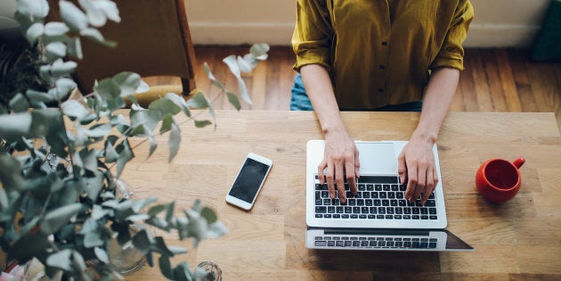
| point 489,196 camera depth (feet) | 4.7 |
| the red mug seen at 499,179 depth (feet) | 4.8 |
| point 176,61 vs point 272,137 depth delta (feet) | 0.8 |
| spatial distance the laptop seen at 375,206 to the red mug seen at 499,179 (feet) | 0.9 |
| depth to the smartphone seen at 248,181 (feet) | 4.8 |
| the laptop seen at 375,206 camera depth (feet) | 4.6 |
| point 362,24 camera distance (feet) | 5.0 |
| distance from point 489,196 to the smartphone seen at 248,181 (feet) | 1.7 |
